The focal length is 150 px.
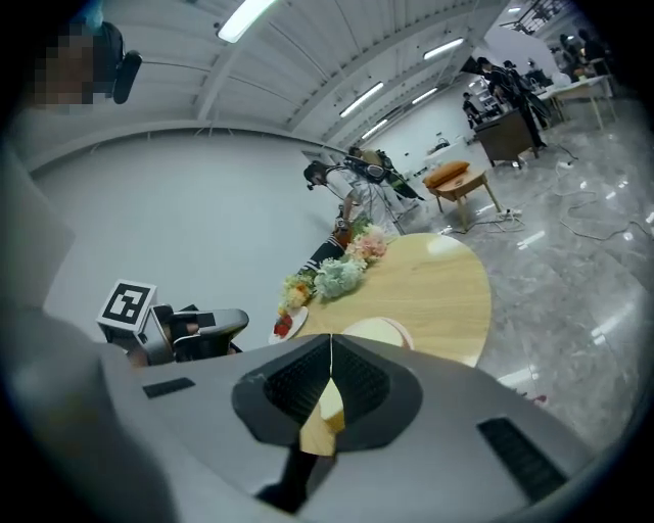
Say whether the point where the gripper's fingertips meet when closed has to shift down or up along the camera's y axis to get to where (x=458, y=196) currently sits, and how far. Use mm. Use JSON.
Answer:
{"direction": "up", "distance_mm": 627}

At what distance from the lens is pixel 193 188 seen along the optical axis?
994 millimetres

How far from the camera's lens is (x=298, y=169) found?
8.135ft

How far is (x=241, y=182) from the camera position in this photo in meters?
1.429

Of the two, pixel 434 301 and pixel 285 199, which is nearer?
pixel 434 301

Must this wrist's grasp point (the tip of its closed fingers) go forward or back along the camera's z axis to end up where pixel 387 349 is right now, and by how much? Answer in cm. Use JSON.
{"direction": "back", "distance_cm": 2.9}

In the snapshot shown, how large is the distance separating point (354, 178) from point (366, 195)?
0.677 ft

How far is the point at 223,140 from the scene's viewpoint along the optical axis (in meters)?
1.423

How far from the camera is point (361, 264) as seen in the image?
15.54 inches

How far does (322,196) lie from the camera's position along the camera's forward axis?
2.649 meters

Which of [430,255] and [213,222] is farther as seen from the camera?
[213,222]

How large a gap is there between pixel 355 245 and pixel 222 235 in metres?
1.127

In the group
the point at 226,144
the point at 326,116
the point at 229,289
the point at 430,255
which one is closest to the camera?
the point at 430,255

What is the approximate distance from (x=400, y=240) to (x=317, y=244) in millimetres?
1527

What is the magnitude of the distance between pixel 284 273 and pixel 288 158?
85.17 inches

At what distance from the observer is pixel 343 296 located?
39.9cm

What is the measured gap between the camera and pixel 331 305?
1.313 ft

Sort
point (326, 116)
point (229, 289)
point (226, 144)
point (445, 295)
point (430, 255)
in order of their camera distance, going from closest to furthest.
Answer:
1. point (445, 295)
2. point (430, 255)
3. point (229, 289)
4. point (226, 144)
5. point (326, 116)

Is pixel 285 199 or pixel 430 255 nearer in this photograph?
pixel 430 255

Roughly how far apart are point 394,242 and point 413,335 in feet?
1.100

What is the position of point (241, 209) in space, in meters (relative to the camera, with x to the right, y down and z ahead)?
(-0.838, -0.465, 1.303)

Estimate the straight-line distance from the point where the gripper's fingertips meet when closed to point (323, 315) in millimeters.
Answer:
292

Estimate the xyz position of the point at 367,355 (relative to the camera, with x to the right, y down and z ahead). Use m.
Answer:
(0.020, 0.052, 0.073)

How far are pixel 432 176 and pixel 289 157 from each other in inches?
90.86

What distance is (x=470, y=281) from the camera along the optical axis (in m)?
0.181

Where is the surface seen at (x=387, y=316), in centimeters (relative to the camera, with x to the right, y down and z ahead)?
(9.8, 9.7, 24.7)

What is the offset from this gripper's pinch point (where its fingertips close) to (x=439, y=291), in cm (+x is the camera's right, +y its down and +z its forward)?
(17.9, -0.2, 10.5)
